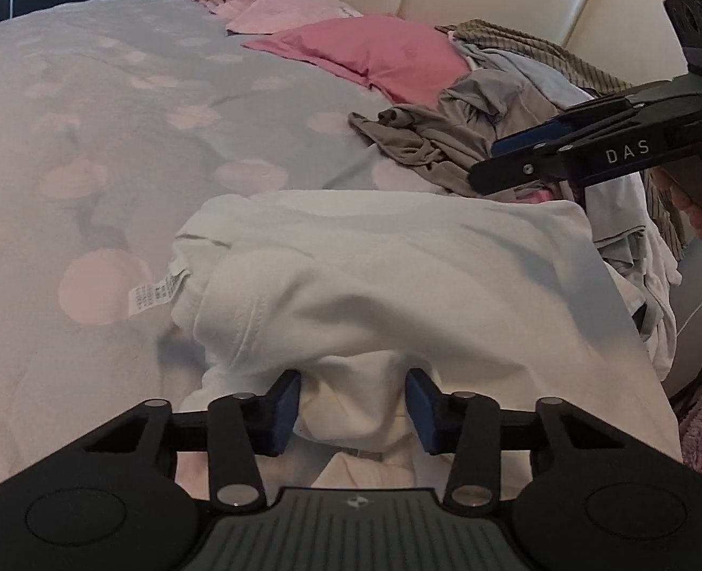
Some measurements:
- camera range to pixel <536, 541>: 4.6 cm
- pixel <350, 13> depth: 91.1 cm
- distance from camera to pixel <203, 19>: 82.8 cm
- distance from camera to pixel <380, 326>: 14.7 cm
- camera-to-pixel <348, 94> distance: 60.3 cm
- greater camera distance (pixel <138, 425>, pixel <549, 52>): pixel <549, 52>
